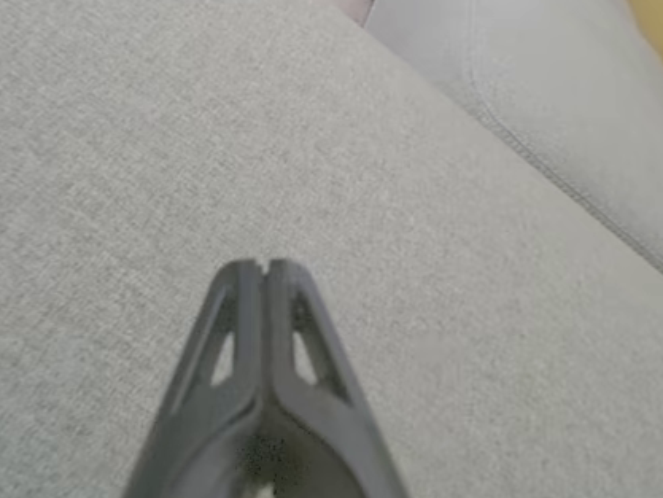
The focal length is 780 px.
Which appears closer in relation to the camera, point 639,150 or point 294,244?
point 294,244

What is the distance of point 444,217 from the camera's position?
0.33m

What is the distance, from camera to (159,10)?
29.9cm

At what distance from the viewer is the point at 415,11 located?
38.65 inches

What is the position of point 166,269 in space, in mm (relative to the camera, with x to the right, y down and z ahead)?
(-45, 6, 209)

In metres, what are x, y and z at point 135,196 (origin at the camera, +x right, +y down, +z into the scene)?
(-0.056, -0.015, 0.219)

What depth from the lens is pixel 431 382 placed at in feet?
0.83

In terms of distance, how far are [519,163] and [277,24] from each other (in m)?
0.18

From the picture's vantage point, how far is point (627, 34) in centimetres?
129.8

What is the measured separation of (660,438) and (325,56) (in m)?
0.22

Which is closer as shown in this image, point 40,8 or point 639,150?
point 40,8

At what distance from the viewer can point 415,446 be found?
23.0 centimetres

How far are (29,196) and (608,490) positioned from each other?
0.704 feet

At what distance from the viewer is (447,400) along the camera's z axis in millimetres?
251

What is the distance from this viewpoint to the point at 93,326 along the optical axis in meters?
0.18

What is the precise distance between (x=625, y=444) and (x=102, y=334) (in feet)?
0.69

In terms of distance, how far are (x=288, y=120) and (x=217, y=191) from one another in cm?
6.8

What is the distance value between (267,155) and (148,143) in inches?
2.02

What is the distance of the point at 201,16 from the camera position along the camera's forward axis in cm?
31.8

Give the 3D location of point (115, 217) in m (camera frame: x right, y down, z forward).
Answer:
(-0.060, -0.009, 0.210)
